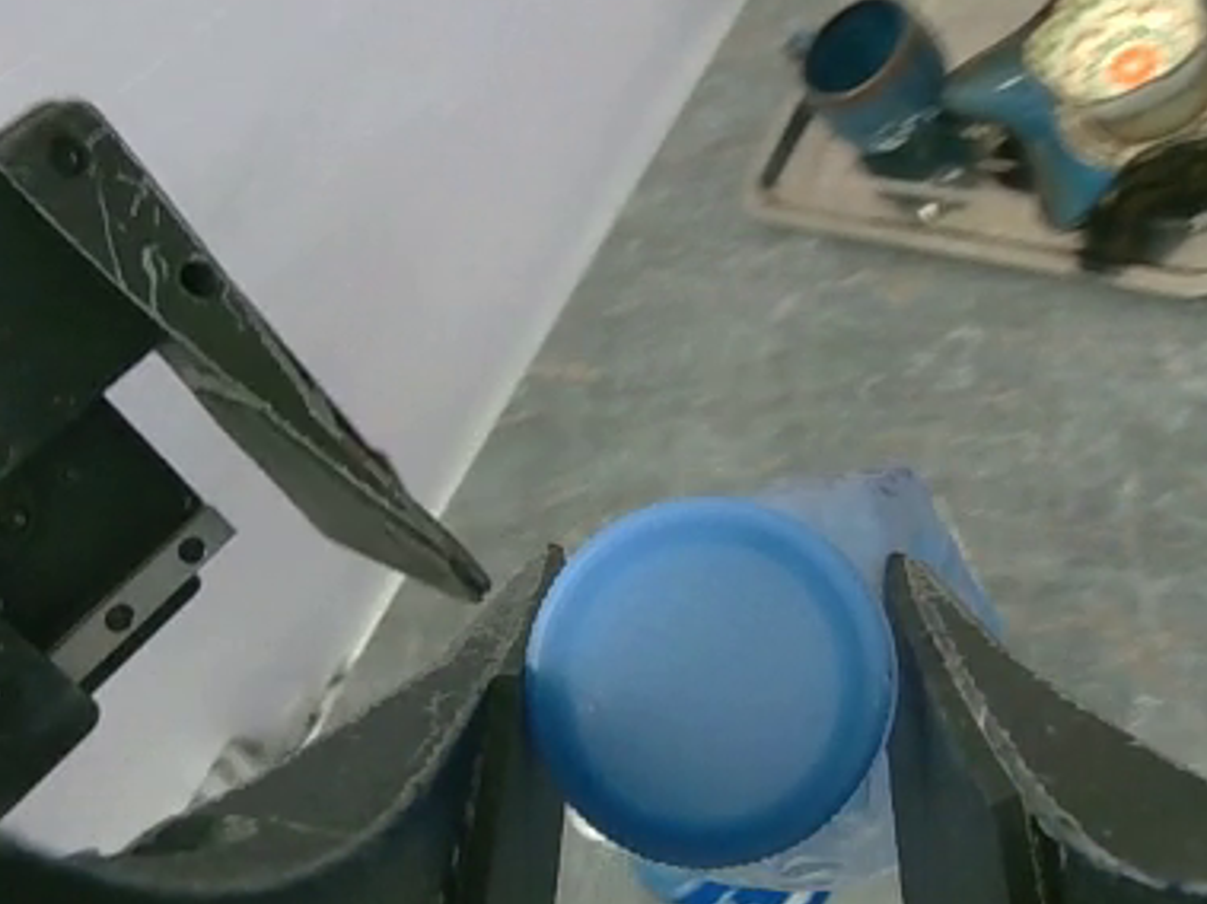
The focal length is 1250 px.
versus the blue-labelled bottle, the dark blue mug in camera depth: farther
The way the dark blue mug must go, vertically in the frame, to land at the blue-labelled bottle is down.
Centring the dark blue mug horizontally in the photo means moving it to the left.
